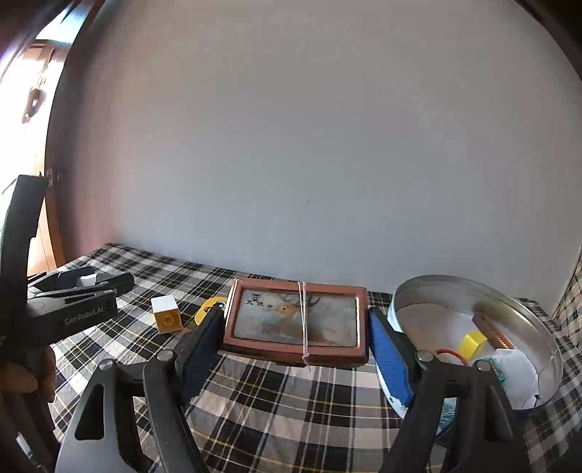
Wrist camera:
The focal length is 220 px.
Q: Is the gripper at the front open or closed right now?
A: Open, with its fingers apart
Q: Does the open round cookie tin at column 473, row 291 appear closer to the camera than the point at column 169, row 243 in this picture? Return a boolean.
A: True
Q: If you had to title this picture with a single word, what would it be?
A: Tabletop
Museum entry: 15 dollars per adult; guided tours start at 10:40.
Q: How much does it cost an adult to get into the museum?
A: It costs 15 dollars for an adult to get in.
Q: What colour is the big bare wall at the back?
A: Pale grey
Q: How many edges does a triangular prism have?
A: Nine edges
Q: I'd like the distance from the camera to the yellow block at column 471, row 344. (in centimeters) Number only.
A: 17.8
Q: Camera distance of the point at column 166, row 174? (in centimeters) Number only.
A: 38.1
